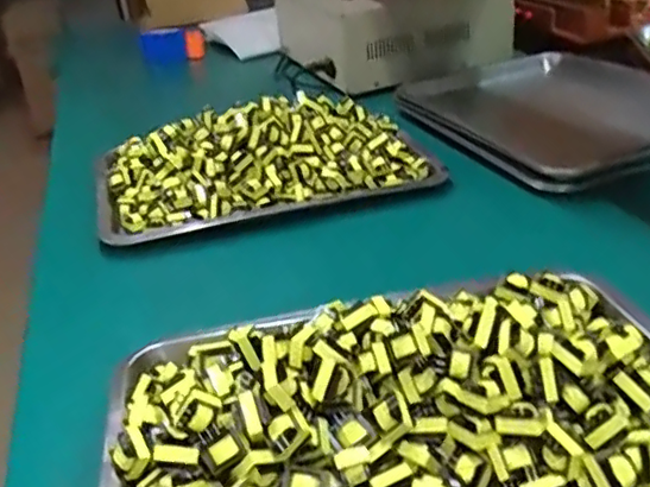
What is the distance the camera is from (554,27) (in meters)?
1.22

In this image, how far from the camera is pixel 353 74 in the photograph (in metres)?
1.04

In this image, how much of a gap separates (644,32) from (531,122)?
0.25 m

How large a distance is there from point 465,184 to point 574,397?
1.260 ft

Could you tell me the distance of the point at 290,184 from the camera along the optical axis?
736 millimetres

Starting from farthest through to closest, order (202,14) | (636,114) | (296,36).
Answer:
(202,14)
(296,36)
(636,114)

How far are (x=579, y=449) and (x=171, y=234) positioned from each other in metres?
0.44

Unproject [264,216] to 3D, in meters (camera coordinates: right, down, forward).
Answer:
(-0.063, -0.028, 0.694)

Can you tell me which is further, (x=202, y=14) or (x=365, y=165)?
(x=202, y=14)

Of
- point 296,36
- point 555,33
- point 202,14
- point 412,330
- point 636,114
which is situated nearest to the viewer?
point 412,330

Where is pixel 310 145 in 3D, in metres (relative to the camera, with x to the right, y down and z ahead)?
(-0.017, -0.113, 0.768)

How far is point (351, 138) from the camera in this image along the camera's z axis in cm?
78.3

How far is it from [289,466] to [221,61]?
3.853ft

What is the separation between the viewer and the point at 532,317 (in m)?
0.43

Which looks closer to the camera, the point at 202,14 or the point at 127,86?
the point at 127,86

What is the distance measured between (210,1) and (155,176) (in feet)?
3.06

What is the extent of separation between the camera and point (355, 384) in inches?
15.93

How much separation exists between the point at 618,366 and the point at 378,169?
0.40 m

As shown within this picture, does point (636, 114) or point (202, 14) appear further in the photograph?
point (202, 14)

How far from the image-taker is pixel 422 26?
1.04 meters

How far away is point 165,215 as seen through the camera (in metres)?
0.70

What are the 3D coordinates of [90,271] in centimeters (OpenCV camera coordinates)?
(-23.5, 2.8, 66.4)

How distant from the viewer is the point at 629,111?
0.98 meters
